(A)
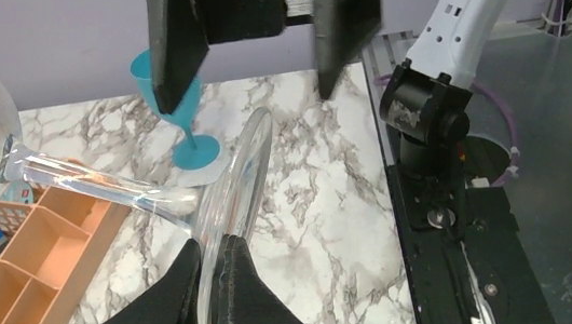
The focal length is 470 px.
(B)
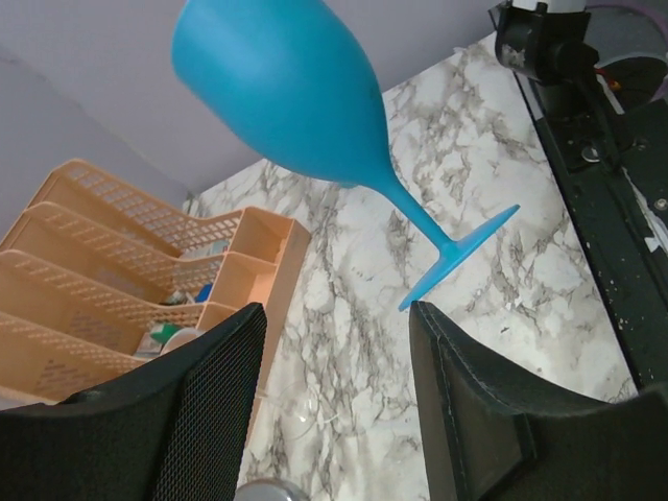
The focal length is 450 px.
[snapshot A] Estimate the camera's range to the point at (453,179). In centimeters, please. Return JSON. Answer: {"answer_cm": 59}
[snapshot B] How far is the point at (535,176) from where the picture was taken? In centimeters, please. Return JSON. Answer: {"answer_cm": 52}
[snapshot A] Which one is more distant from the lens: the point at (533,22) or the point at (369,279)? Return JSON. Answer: {"answer": "point at (533,22)"}
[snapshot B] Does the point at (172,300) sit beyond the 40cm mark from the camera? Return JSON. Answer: {"answer": true}
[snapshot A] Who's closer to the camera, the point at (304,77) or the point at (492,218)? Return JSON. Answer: {"answer": "point at (492,218)"}
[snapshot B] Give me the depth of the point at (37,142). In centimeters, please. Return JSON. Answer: {"answer_cm": 82}
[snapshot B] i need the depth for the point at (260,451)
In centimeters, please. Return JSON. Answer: {"answer_cm": 54}
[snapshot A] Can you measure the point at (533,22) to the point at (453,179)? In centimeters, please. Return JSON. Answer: {"answer_cm": 39}
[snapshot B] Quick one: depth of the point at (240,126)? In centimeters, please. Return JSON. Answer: {"answer_cm": 21}
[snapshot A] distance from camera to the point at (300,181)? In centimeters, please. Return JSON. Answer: {"answer_cm": 64}
